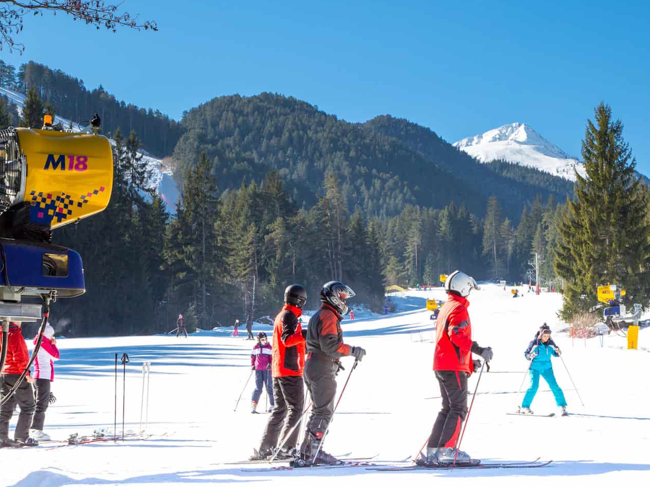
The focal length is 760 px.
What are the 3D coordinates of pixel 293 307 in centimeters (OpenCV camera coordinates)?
(-33, 68, 807)

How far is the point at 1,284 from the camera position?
17.2 feet

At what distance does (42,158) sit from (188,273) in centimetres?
6887

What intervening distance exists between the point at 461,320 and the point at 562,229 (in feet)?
138

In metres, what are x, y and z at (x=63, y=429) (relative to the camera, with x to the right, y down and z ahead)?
(-4.26, 3.04, 12.70)

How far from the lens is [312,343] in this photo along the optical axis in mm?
7618

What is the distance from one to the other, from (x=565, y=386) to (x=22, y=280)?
53.3ft

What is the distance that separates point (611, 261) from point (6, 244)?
44232mm

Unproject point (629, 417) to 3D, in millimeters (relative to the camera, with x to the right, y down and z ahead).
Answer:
(5083, 2916, 12386)

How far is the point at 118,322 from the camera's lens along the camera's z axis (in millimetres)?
61119

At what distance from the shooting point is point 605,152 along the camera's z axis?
4604 centimetres

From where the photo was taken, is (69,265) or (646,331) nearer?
(69,265)

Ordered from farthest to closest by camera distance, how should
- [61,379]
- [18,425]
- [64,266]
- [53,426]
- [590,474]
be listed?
[61,379]
[53,426]
[18,425]
[590,474]
[64,266]

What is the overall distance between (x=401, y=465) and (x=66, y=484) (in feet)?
10.1

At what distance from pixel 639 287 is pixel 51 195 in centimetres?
4481

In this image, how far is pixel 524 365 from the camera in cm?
2625

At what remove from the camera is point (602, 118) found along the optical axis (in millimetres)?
45655

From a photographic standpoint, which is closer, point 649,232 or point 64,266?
point 64,266

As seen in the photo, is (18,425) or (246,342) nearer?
(18,425)

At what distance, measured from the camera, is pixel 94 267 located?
190 ft

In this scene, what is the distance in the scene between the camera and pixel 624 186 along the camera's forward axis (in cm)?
4672

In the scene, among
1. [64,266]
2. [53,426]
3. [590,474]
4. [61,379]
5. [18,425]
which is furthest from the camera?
[61,379]

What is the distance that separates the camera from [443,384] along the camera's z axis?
7347 millimetres
